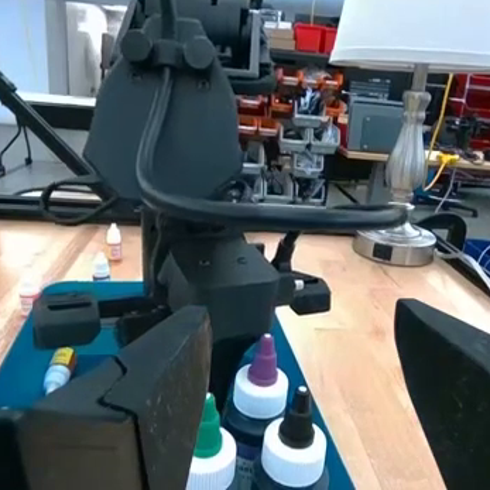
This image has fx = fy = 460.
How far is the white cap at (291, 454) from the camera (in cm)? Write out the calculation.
Physical size ≈ 2.6 cm
Opposite edges: (263, 450), (324, 459)
Apparent size = sqrt((324 - 263)^2 + (459 - 450)^2) = 62 px
Depth = focal length * physical size / apparent size = 460 * 2.6 / 62 = 19.3 cm
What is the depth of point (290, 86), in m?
2.215
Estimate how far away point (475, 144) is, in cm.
289.3
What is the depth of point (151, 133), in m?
0.181
